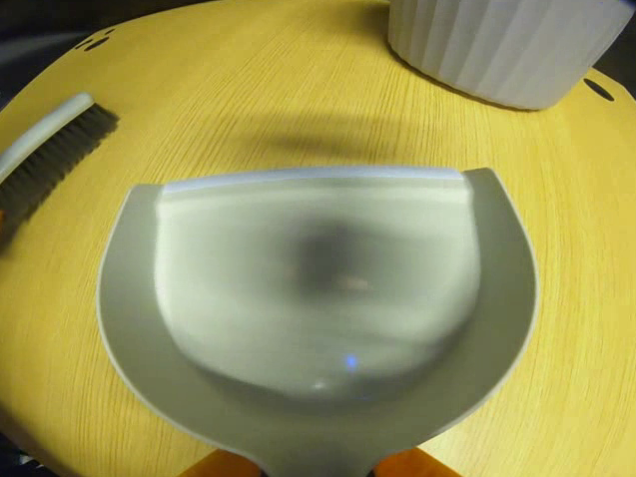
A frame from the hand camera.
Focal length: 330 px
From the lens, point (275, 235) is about 16.7 cm away.
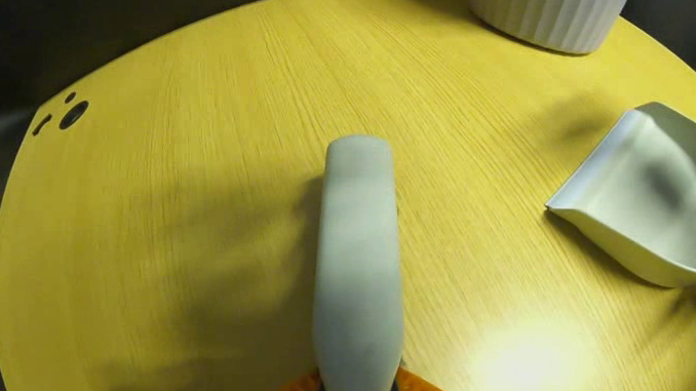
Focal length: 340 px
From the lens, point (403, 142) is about 21.6 cm away.
